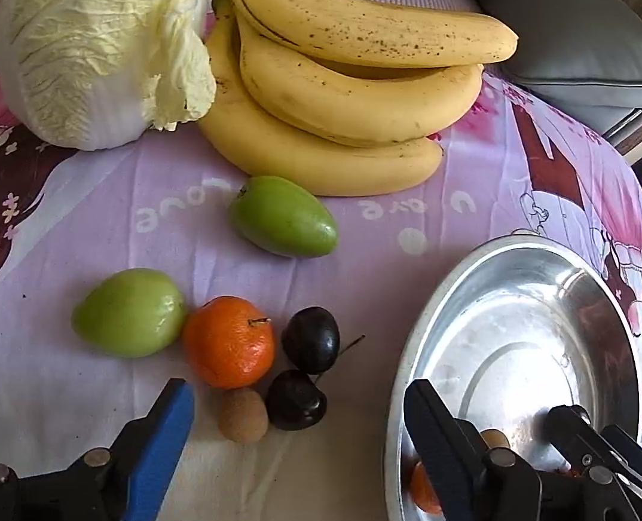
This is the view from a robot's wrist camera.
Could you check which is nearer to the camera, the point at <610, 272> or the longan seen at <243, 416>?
longan seen at <243, 416>
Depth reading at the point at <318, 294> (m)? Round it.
0.19
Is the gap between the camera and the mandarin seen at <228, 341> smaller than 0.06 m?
no
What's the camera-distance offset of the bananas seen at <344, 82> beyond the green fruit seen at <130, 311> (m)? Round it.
0.04
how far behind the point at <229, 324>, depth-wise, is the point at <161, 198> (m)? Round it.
0.04
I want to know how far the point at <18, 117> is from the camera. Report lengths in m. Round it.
0.14
